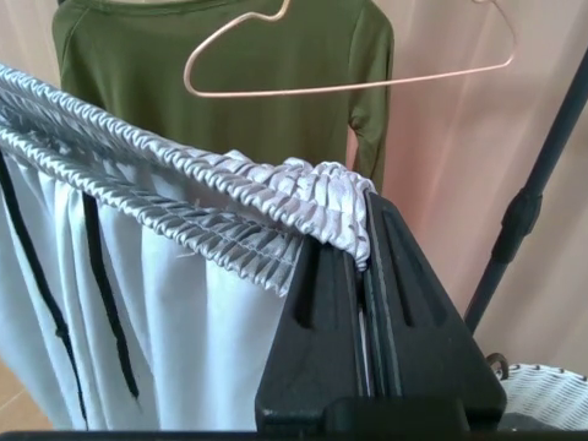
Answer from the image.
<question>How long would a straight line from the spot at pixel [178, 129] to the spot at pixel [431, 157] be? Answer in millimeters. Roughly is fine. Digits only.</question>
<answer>439</answer>
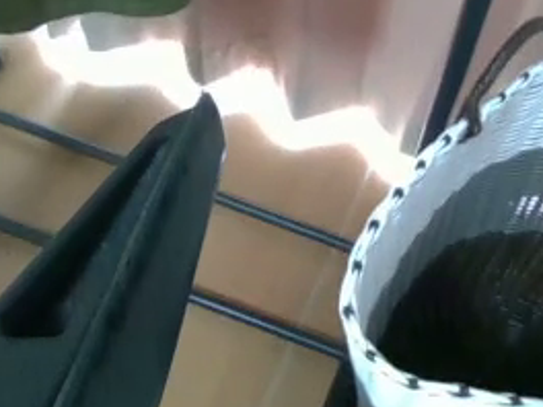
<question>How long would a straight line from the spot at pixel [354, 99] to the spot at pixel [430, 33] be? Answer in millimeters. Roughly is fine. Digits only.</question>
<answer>195</answer>
